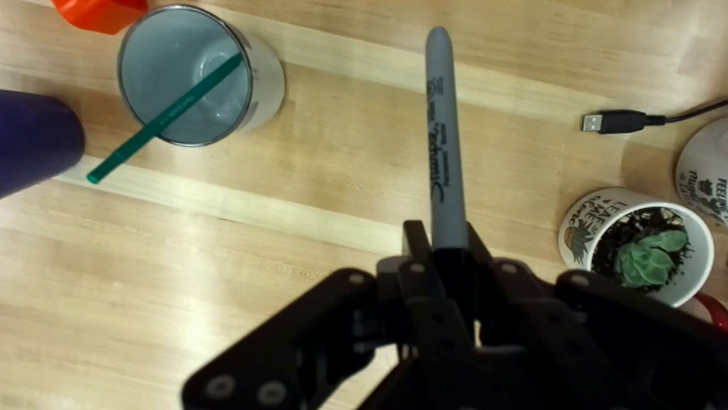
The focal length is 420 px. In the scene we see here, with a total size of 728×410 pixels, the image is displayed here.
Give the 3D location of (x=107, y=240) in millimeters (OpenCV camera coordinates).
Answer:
(-220, 30, 356)

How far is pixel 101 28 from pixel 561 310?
306 millimetres

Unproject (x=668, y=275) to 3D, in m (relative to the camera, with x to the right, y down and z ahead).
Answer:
(0.215, 0.049, 0.295)

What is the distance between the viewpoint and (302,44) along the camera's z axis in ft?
1.01

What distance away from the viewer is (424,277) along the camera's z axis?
0.402 ft

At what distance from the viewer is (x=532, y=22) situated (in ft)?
0.98

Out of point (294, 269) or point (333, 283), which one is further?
point (294, 269)

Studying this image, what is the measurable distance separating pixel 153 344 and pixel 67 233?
0.12 meters

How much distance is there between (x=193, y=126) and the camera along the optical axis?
25.5 cm

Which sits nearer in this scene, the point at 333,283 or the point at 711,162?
the point at 333,283

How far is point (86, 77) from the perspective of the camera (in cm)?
32.2

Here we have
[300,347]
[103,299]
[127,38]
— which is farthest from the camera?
[103,299]

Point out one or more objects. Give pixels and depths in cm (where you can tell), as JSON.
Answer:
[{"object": "black pen", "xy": [445, 136], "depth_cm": 16.6}, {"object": "cable plug", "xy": [620, 122]}]

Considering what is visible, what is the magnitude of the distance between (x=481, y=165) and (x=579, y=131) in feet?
0.25

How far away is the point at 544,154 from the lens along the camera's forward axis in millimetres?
321

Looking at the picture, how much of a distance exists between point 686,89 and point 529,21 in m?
0.13

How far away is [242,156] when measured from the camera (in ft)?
1.09

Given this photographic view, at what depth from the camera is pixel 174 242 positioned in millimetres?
353
